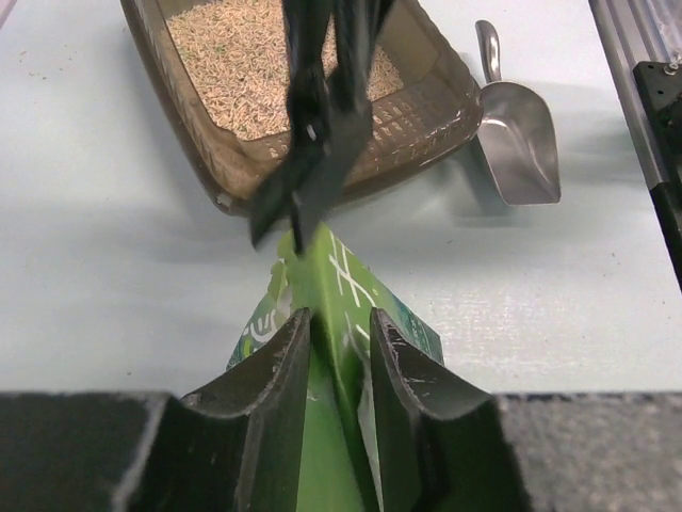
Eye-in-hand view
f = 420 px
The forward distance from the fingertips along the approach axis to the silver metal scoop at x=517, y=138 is 28.6 centimetres.
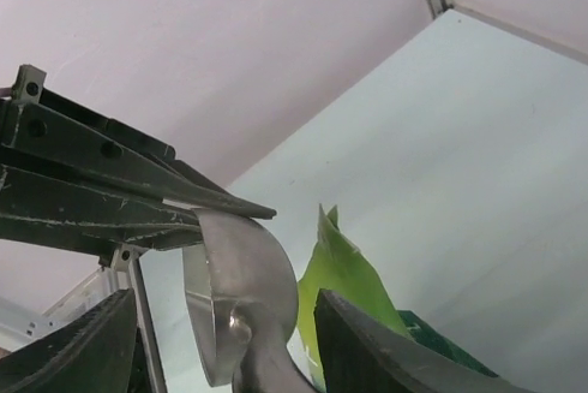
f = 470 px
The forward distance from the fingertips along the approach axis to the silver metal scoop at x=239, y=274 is 3.3 centimetres.
